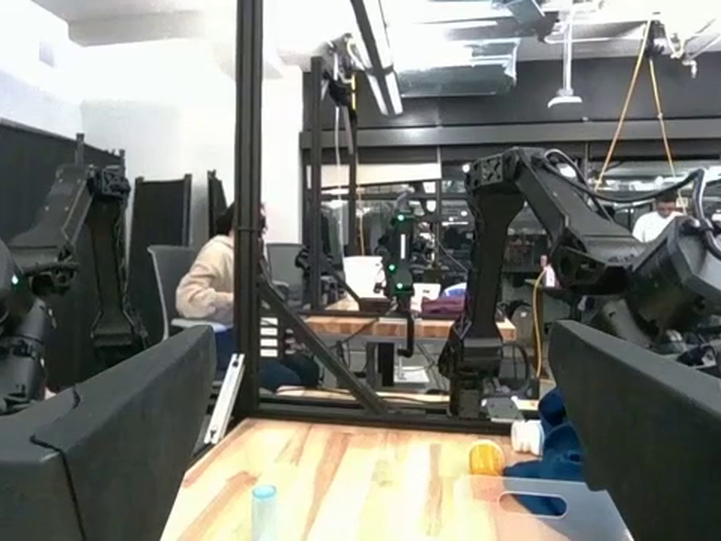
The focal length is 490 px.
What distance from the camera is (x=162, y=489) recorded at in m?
0.08

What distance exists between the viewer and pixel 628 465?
8.4 centimetres

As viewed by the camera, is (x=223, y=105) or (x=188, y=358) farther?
(x=223, y=105)

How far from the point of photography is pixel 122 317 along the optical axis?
0.71m

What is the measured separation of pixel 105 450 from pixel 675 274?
387mm

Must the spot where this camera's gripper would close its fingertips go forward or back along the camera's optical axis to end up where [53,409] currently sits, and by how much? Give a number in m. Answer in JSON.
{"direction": "back", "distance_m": 0.042}

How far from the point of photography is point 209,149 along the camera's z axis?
3.55m

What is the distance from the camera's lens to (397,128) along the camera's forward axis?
14.505ft

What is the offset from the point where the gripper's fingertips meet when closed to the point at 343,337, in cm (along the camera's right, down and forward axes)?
(-6.7, 20.8, 155.7)

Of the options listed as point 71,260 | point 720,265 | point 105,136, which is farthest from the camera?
point 105,136

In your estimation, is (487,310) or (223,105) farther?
(223,105)

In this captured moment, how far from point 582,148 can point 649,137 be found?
1.788ft

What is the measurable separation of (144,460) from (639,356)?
0.08 metres

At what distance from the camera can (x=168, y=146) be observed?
3.47 metres

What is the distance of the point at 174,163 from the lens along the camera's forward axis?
3.47 m

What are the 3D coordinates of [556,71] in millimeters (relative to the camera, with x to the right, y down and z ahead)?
(1694, -1722, 4256)

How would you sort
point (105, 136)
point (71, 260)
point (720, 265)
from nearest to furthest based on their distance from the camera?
point (720, 265) < point (71, 260) < point (105, 136)

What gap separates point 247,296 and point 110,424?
74.5cm

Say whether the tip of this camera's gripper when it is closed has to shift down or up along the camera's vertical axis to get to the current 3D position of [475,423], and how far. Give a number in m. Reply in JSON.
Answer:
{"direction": "down", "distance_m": 0.216}

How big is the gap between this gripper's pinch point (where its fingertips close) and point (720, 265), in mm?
344

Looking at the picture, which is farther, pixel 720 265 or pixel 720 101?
pixel 720 101

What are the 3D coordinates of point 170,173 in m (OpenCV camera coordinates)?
(-1.361, -0.693, 3.471)

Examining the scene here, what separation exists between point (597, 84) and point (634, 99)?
33.2 centimetres

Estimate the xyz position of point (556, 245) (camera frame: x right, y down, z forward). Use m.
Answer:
(0.194, -0.025, 0.489)

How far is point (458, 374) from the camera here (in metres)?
0.77

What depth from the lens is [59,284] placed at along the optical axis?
21.01 inches

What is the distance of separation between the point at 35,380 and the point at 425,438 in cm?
52.1
